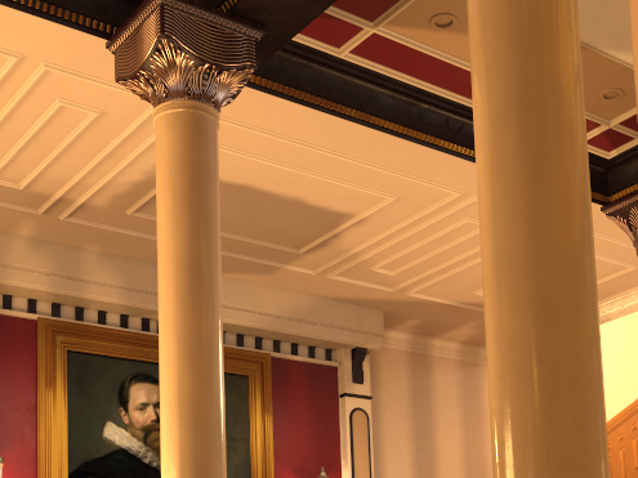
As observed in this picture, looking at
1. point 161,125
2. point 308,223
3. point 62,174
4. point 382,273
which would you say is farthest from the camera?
point 382,273

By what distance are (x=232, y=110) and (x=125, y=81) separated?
6.20 ft

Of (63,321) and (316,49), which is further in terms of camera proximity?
(63,321)

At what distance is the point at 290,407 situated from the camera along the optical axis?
40.8 feet

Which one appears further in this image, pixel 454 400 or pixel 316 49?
pixel 454 400

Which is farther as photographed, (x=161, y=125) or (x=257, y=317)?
(x=257, y=317)

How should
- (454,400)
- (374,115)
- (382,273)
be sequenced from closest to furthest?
(374,115) → (382,273) → (454,400)

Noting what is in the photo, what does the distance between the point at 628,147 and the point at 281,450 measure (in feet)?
16.8

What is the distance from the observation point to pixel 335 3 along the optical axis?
24.3 ft

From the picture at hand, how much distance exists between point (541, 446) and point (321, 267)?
28.6 feet

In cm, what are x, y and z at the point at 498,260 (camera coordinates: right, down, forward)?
(53, 6, 340)

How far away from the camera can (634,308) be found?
12790 millimetres

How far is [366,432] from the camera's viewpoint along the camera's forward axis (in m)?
12.8

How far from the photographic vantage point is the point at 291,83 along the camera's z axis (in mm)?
7844

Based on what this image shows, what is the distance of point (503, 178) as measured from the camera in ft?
11.4

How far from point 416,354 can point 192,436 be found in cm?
821

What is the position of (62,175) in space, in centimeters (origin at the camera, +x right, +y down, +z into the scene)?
(-207, -45, 982)

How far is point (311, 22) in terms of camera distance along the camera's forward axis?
7.03m

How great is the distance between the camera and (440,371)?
559 inches

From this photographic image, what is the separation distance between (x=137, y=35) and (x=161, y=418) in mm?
2169

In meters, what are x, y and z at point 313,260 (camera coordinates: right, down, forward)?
(-0.07, 0.23, 11.67)

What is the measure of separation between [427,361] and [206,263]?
8.00m

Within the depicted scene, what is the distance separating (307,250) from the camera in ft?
37.2
